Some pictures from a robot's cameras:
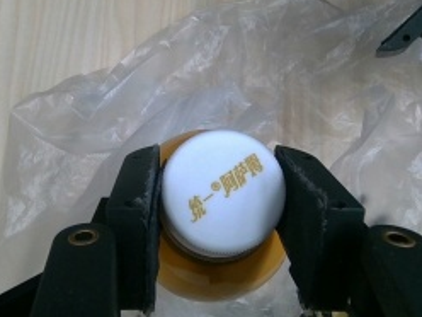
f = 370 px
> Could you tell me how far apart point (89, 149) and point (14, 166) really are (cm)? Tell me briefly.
The 3D distance between point (89, 149) and point (14, 166) comes to 4.2 cm.
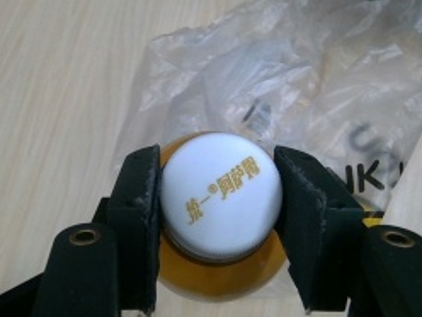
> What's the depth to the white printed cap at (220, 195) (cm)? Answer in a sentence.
The white printed cap at (220, 195) is at a depth of 8.7 cm.
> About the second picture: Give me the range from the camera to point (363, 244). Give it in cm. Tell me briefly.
The z-distance from the camera to point (363, 244) is 7.3 cm.
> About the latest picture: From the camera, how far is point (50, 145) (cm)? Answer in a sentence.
From where the picture was taken, point (50, 145) is about 39.4 cm away.
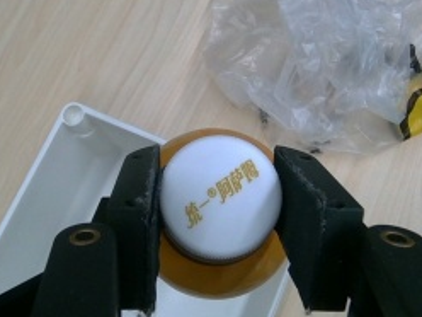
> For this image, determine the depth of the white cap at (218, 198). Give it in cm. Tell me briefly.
The white cap at (218, 198) sits 9.0 cm from the camera.
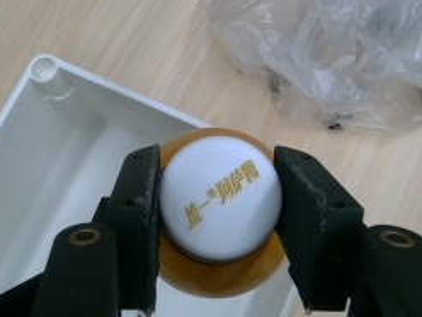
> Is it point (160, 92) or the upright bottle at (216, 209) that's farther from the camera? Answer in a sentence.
For point (160, 92) versus the upright bottle at (216, 209), the deeper object is point (160, 92).
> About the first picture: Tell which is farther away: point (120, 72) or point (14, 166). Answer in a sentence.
Of point (120, 72) and point (14, 166), the one sitting further away is point (120, 72).
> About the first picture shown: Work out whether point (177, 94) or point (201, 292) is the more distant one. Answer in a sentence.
As for point (177, 94) and point (201, 292), the farther away is point (177, 94).
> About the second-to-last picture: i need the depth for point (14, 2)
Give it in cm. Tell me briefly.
From the lens, point (14, 2) is about 39.9 cm away.
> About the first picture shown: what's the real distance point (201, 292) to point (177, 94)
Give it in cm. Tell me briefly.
distance from point (201, 292) to point (177, 94) is roughly 17.9 cm
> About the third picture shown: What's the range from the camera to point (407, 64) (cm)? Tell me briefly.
Along the camera's viewing axis, point (407, 64) is 33.5 cm out.
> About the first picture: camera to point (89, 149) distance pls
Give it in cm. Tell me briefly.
The camera is separated from point (89, 149) by 20.8 cm.
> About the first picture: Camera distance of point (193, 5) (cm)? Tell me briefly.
Measured from the camera, point (193, 5) is 29.7 cm away.
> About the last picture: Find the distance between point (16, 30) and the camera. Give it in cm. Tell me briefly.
The picture puts point (16, 30) at a depth of 31.7 cm.
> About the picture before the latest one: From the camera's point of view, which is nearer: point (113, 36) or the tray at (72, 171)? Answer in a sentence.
From the camera's viewpoint, the closer of point (113, 36) and the tray at (72, 171) is the tray at (72, 171).
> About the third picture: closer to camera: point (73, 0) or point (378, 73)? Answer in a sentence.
Out of point (73, 0) and point (378, 73), closest to the camera is point (378, 73).
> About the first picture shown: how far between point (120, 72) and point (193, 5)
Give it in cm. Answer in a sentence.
Measured point to point, point (120, 72) and point (193, 5) are 10.0 cm apart.
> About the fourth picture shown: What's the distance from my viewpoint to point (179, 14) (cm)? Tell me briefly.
The depth of point (179, 14) is 31.8 cm.
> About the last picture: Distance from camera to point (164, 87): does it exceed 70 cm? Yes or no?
no
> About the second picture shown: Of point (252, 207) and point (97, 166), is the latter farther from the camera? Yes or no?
yes
